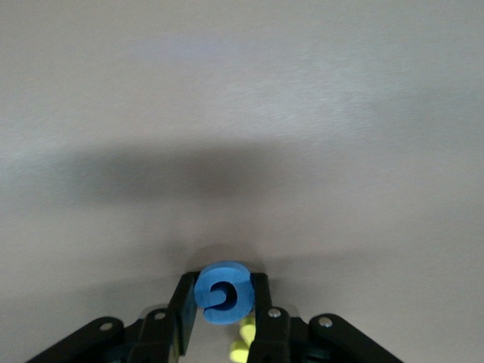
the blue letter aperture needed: 1.2 inches
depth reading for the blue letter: 5.8 inches
